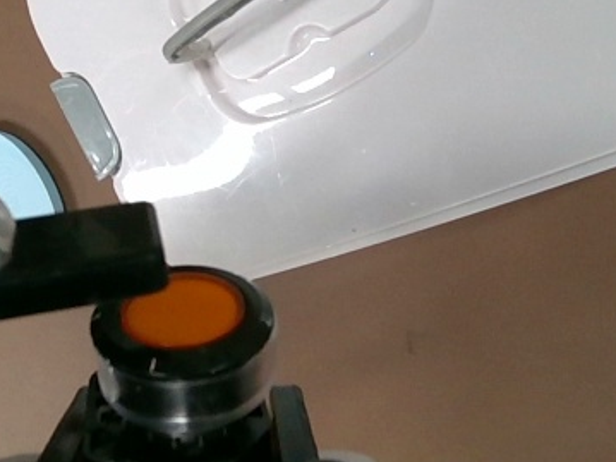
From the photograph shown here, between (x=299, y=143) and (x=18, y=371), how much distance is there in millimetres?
661

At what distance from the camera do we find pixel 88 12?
34.6 cm

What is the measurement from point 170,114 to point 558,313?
0.27 meters

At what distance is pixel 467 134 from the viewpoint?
0.28 meters

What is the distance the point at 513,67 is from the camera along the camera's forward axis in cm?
26.0

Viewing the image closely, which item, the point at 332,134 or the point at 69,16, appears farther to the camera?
the point at 69,16

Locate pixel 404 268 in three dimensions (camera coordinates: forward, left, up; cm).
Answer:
(48.5, -6.7, -2.6)

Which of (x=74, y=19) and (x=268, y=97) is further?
(x=74, y=19)

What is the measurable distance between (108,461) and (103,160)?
27.8cm

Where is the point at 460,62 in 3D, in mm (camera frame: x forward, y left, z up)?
(269, -60, 67)

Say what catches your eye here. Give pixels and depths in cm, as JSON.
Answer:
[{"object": "orange switch", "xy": [184, 318], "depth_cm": 13.1}]

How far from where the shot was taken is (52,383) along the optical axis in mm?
792

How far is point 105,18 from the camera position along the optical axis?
342 mm

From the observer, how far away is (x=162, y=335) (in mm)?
126

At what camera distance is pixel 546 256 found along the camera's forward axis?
0.43 metres

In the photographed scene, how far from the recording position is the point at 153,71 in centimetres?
34.2

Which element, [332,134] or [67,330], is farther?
[67,330]

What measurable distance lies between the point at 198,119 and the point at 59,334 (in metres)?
0.49
